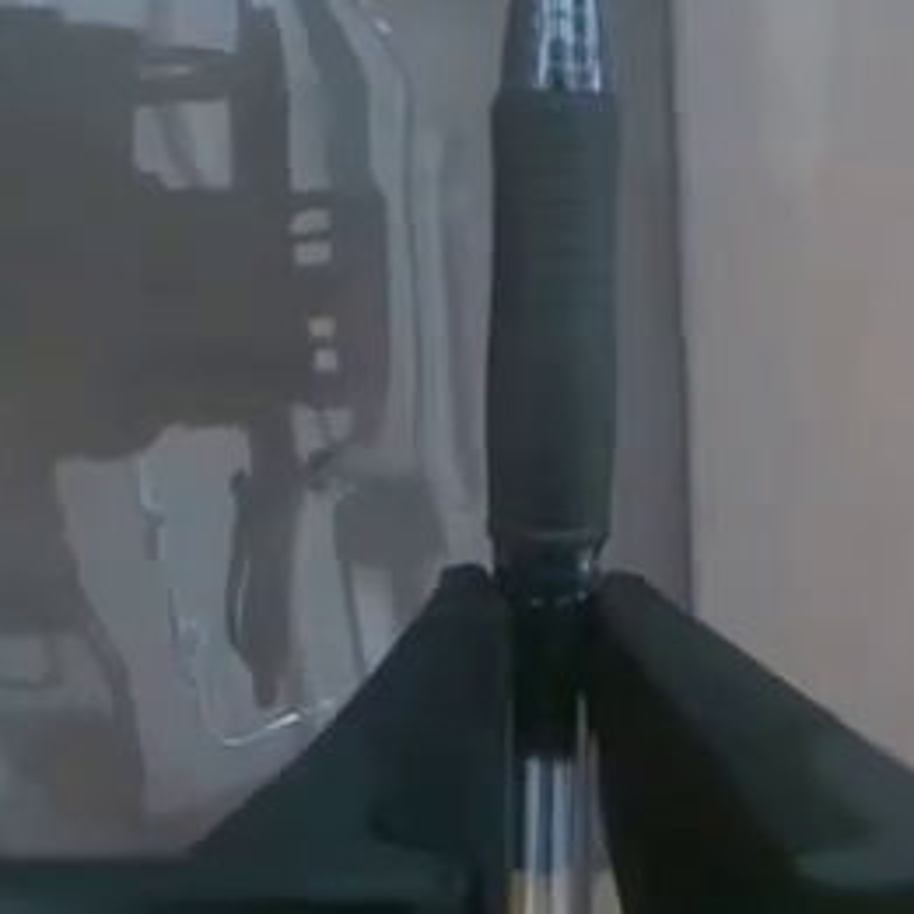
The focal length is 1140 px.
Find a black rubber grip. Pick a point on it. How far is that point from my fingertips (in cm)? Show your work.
Where the fingertips would meet: pixel (536, 653), depth ≈ 10.9 cm
Black rubber grip: pixel (555, 141), depth ≈ 10.0 cm
Forward = object depth − fingertip depth = 10.0 − 10.9 = -0.9 cm
Right of the fingertips ≈ 0.1 cm
Down from the fingertips ≈ -4.6 cm
Total distance = √(forward² + right² + down²) = √((-0.9)² + 0.1² + (-4.6)²) = 4.7 cm
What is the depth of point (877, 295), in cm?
19.3
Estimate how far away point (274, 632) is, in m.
0.17
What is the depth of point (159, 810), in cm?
17.7
